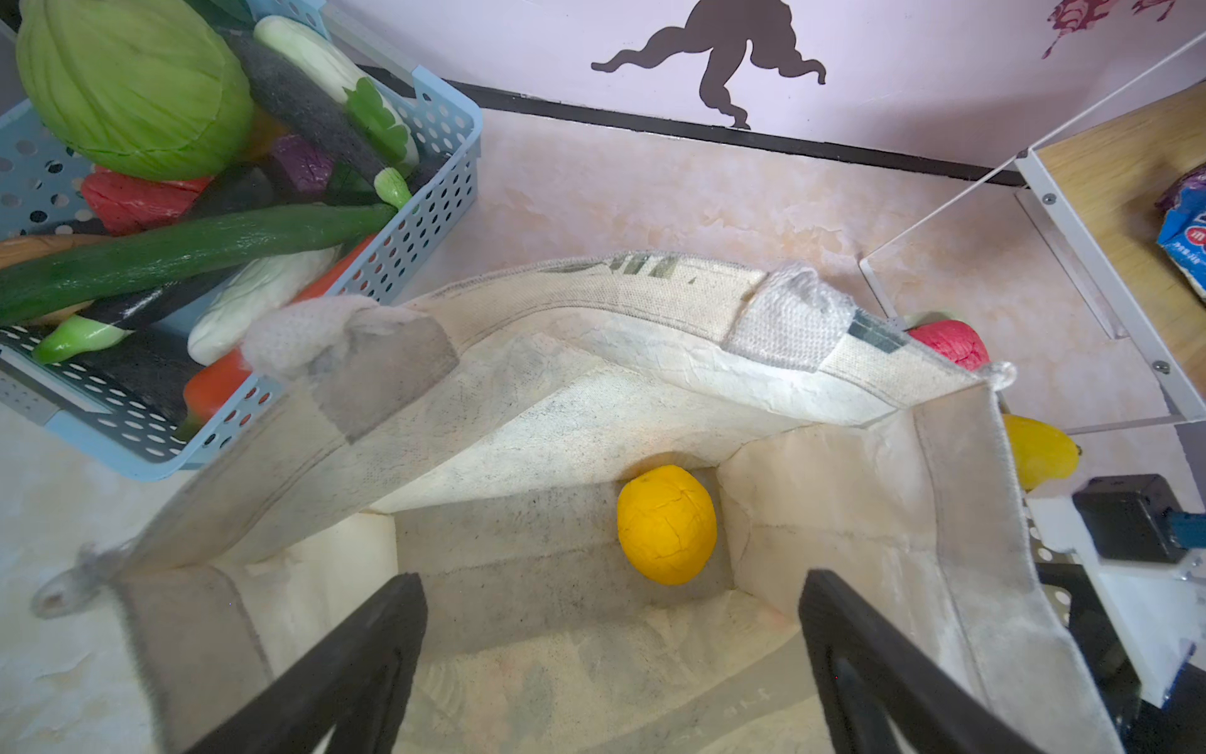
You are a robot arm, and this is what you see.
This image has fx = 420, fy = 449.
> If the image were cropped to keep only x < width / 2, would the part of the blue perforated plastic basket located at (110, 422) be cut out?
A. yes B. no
B. no
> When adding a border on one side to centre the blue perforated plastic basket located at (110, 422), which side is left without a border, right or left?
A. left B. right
B. right
